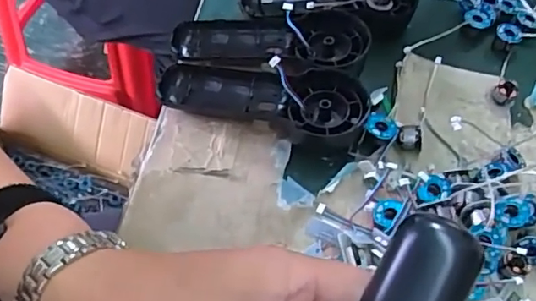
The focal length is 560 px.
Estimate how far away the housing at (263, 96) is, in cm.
40.9
